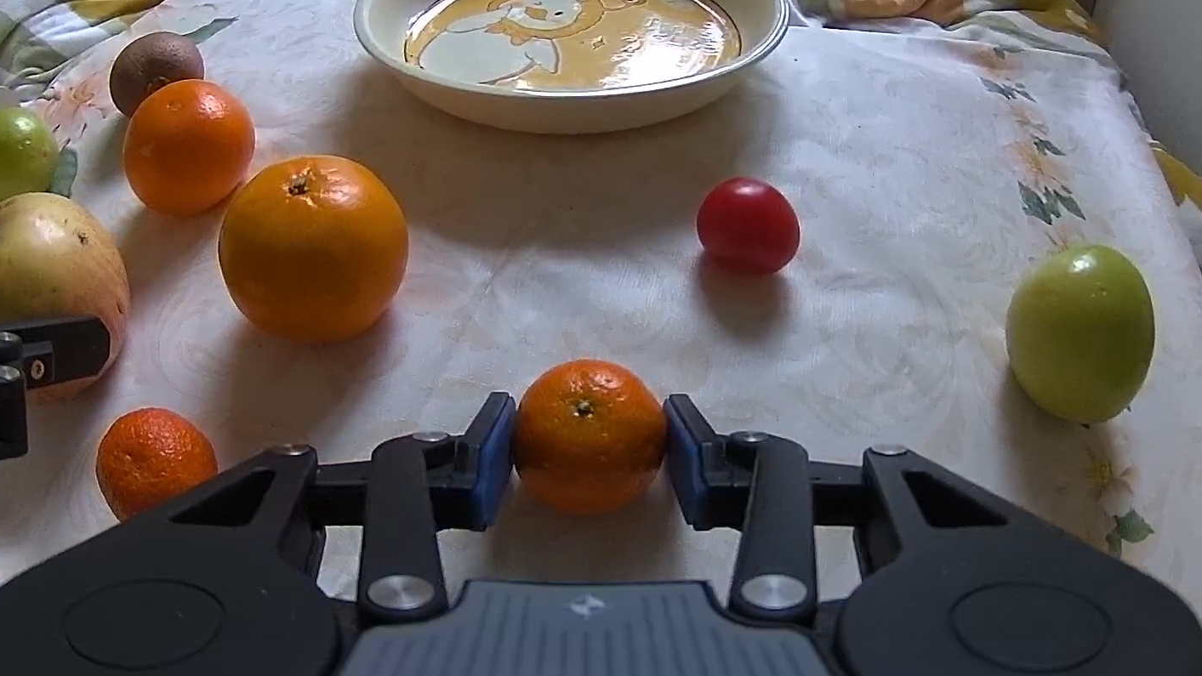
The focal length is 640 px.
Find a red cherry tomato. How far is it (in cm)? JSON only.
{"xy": [748, 224], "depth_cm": 18.8}
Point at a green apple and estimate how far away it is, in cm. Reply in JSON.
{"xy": [1079, 320], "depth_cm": 13.7}
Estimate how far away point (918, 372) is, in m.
0.175
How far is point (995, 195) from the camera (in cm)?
22.7
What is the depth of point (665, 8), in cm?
30.6
